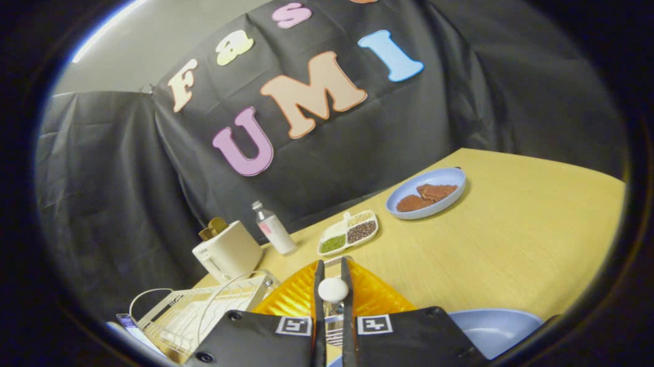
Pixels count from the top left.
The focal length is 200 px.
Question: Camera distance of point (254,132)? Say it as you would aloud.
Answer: Eight hundred thirty-two millimetres

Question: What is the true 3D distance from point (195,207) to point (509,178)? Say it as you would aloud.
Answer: One thousand two hundred thirty millimetres

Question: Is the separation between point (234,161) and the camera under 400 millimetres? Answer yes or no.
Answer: No

